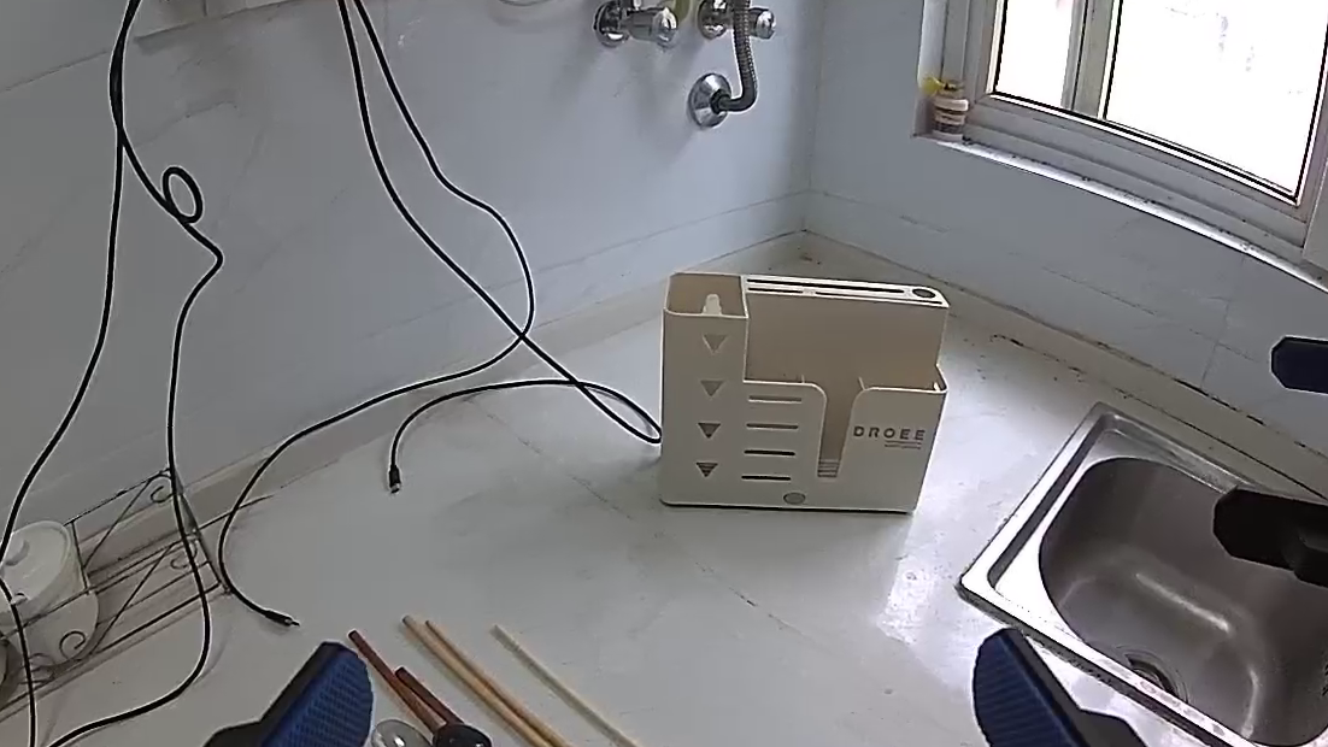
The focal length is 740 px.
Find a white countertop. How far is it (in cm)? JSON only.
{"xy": [782, 636], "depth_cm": 48.4}
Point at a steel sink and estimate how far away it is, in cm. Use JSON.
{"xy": [1167, 588], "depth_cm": 67.6}
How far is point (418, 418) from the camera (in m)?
0.689
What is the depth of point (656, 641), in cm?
48.0
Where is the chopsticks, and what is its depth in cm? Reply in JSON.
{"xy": [553, 743], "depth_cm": 40.9}
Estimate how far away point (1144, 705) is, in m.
0.418
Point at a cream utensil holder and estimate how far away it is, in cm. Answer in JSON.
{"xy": [795, 409], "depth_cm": 53.2}
